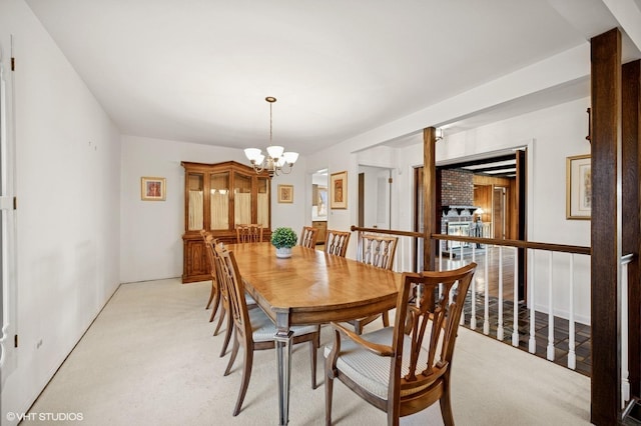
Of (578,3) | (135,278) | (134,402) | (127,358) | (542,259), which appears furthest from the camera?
(135,278)

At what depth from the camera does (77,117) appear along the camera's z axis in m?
2.47

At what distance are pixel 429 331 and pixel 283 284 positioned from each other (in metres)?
1.75

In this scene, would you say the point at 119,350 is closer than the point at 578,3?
No

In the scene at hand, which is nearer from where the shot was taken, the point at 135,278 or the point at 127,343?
the point at 127,343

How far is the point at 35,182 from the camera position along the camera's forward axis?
5.74 ft

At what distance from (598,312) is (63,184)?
3857 millimetres

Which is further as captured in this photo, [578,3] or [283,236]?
[283,236]

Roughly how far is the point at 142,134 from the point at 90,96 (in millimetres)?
1659

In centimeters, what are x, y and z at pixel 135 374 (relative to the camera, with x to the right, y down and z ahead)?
(-136, 119, 198)

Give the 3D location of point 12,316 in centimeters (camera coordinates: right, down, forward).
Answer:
(-167, 56, 146)

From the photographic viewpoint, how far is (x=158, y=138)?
4.64 meters

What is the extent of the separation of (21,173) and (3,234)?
42cm

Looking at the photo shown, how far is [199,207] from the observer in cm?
473

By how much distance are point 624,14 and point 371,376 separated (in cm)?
246

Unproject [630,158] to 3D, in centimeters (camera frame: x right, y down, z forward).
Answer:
(207, -36, 179)

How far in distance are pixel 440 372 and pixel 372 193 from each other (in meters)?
4.94

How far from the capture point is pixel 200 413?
160cm

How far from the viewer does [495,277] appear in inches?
185

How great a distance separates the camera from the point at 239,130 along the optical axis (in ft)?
13.6

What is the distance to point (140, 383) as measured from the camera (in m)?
1.88

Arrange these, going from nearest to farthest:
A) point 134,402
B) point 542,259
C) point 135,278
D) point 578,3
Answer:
point 578,3
point 134,402
point 542,259
point 135,278

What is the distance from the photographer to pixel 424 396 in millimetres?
1202
